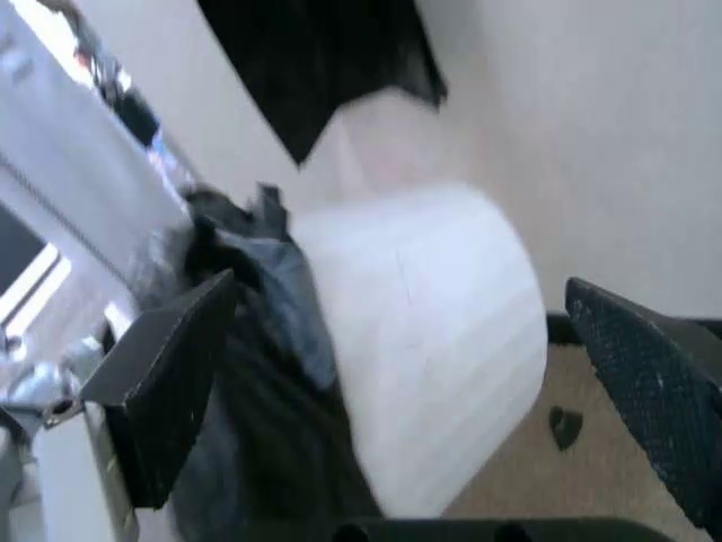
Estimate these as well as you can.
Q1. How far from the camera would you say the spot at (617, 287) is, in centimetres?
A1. Roughly 48.2 centimetres from the viewpoint.

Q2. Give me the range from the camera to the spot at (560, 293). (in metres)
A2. I'd estimate 0.542 metres.

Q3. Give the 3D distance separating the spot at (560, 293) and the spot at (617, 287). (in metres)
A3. Just about 0.075 metres.

